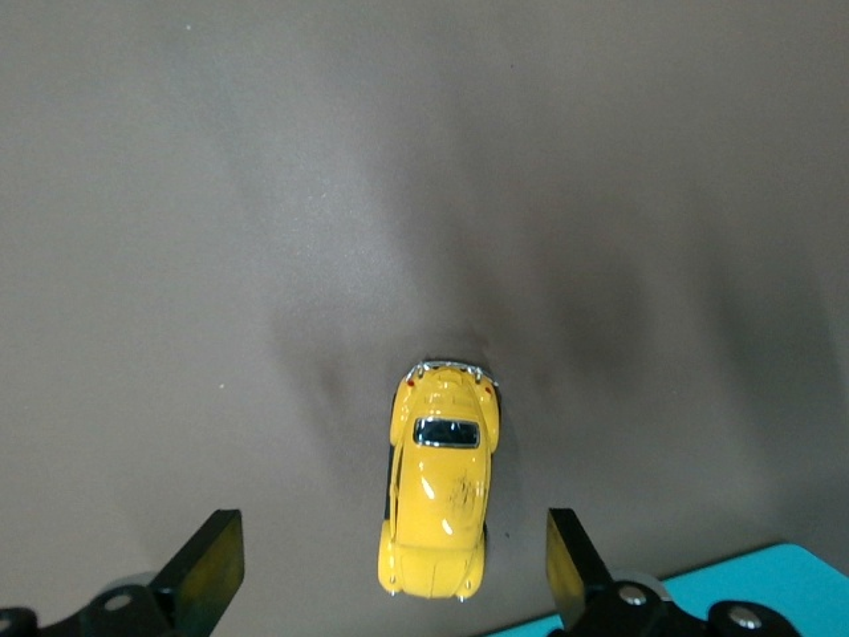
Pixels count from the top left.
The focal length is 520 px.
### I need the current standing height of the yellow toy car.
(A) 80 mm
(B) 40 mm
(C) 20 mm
B

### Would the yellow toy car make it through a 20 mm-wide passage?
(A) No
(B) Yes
A

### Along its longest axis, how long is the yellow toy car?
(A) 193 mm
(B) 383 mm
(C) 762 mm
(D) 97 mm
D

